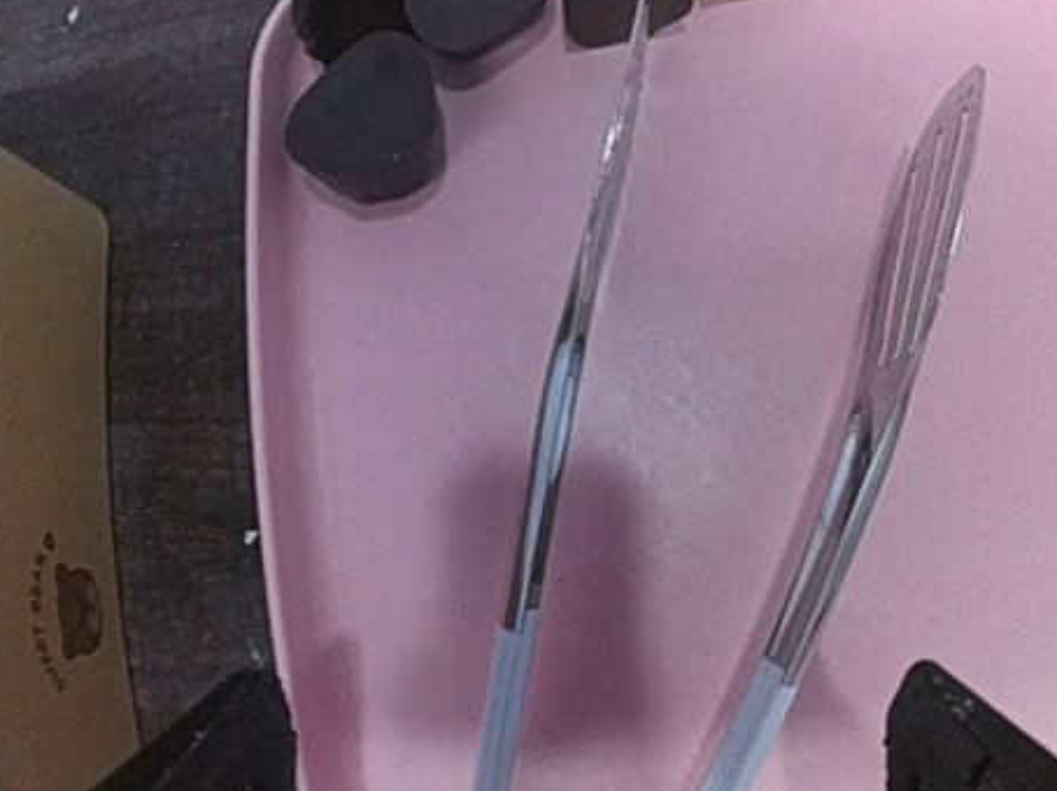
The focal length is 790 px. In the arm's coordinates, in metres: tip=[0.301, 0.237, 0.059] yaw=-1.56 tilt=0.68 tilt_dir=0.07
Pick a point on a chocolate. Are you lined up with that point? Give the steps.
Chocolate: at (366, 126)
Spot straight below the gripper: (597, 653)
Error right in the image ≈ -0.041 m
Error up in the image ≈ 0.099 m
Image right, in the arm's axes = (cos(yaw), sin(yaw)) = (cos(-1.56), sin(-1.56)) = (0.011, -1.000)
Image up, in the arm's axes = (-sin(yaw), cos(yaw)) = (1.000, 0.011)
Move = error right · image right + error up · image up = -0.041 · (0.011, -1.000) + 0.099 · (1.000, 0.011) = (0.099, 0.042) m
Goal = tip + move = (0.301, 0.237) + (0.099, 0.042) = (0.400, 0.279) m
Distance to move = √(0.099² + 0.042²) = 0.108 m
Lined up (within 0.02 m)? 0.108 ≥ 0.02, so no
